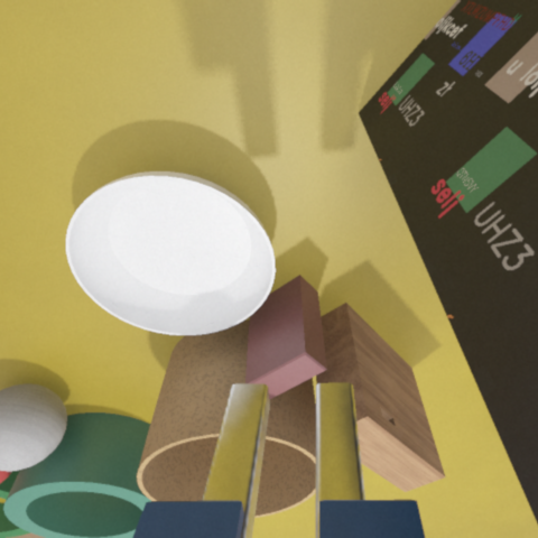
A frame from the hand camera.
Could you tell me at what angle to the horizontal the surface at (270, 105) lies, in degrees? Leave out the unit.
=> 0
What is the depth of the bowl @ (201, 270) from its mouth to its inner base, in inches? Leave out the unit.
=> 0.7
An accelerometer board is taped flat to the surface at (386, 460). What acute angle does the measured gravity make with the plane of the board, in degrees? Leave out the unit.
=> 90
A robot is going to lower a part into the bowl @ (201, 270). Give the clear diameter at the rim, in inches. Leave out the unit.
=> 3.5
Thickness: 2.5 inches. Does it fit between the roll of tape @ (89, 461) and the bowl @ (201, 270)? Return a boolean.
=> True
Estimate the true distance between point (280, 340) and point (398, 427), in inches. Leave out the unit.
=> 2.9
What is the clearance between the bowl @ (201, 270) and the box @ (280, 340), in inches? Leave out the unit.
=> 0.4
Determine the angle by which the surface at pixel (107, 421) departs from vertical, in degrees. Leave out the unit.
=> 0
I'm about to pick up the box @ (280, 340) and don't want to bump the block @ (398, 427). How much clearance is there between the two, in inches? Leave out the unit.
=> 0.7
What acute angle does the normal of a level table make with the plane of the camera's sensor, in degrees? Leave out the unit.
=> 51
